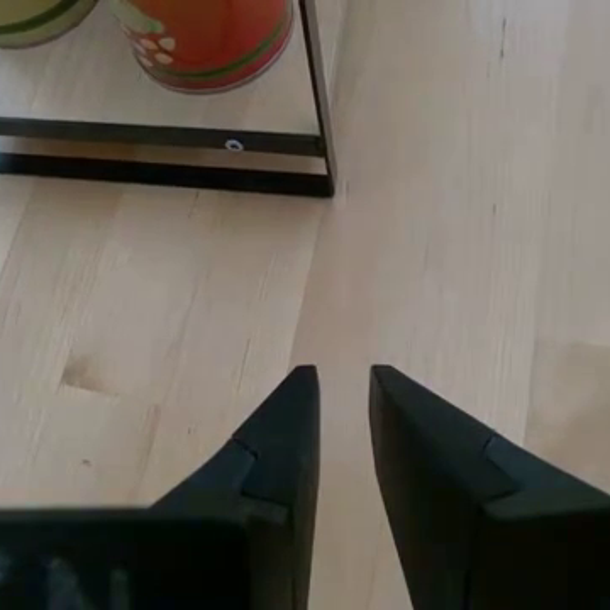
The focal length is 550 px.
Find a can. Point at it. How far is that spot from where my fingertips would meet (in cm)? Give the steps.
Where the fingertips would meet: pixel (350, 397), depth ≈ 10.9 cm
Can: pixel (207, 43), depth ≈ 19.0 cm
Ahead = object depth - fingertip depth = 19.0 - 10.9 = 8.1 cm
Right of the fingertips ≈ -4.2 cm
Down from the fingertips ≈ -10.9 cm
Total distance = sqrt(ahead^2 + right^2 + down^2) = sqrt(8.1^2 + (-4.2)^2 + (-10.9)^2) = 14.2 cm
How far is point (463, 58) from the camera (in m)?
0.255
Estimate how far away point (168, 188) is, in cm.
25.3
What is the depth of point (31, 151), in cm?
25.3
